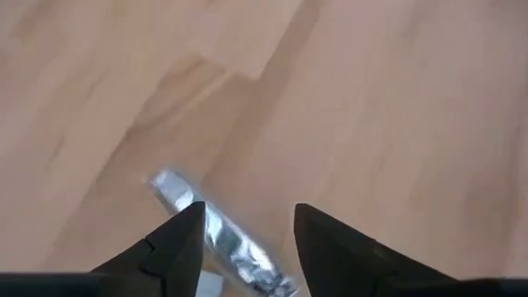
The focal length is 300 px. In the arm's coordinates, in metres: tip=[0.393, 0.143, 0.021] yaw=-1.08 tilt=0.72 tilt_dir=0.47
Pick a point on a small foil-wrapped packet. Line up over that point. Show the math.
Small foil-wrapped packet: at (221, 239)
Where the gripper would land: (249, 226)
Gap right in the picture ≈ -0.013 m
Gap up in the picture ≈ -0.007 m
Picture right, in the arm's axes = (cos(yaw), sin(yaw)) = (cos(-1.08), sin(-1.08)) = (0.471, -0.882)
Picture up, in the arm's axes = (-sin(yaw), cos(yaw)) = (0.882, 0.471)
Move = gap right * picture right + gap up * picture up = -0.013 * (0.471, -0.882) + (-0.007) * (0.882, 0.471) = (-0.012, 0.008) m
Goal = tip + move = (0.393, 0.143) + (-0.012, 0.008) = (0.381, 0.151) m
Length of the move = sqrt((-0.012)^2 + 0.008^2) = 0.014 m
Lined up already (within 0.02 m)? 0.014 < 0.02, so yes
